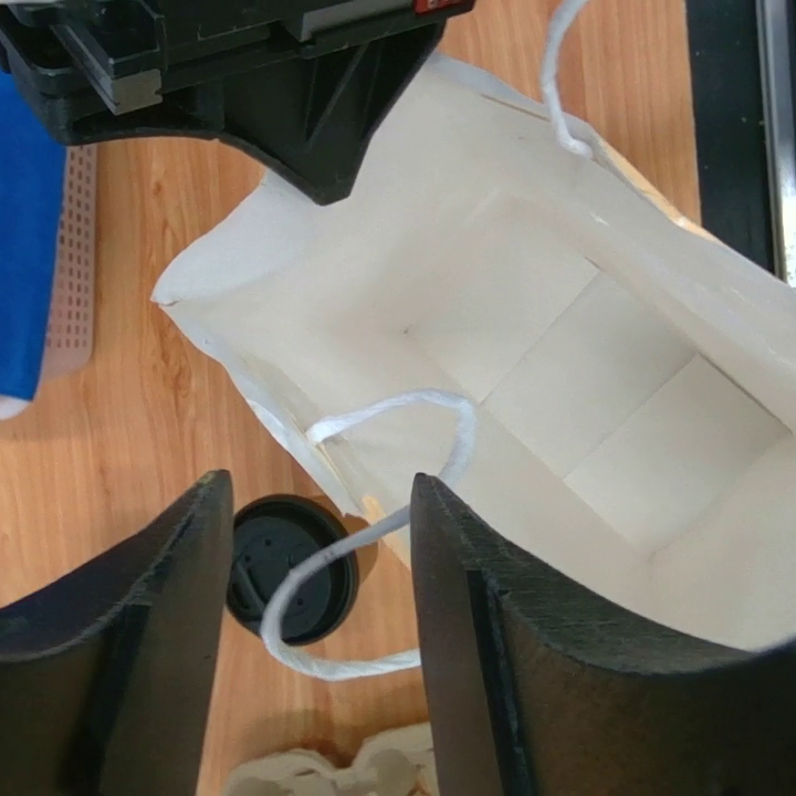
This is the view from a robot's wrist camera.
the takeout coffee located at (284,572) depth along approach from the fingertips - 10.8 cm
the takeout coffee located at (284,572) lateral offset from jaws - left by 2.3 cm
